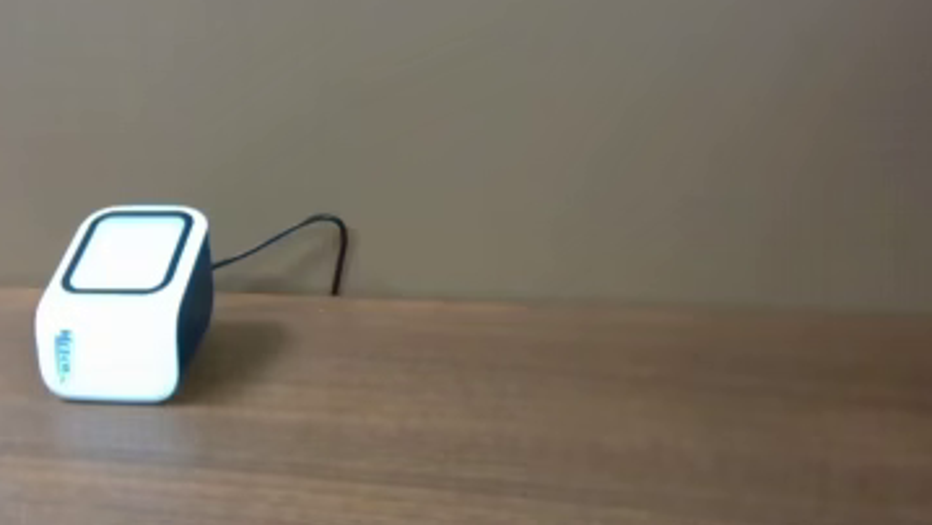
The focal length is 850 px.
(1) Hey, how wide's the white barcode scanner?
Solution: 4.1 in
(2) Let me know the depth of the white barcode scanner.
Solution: 19.4 in
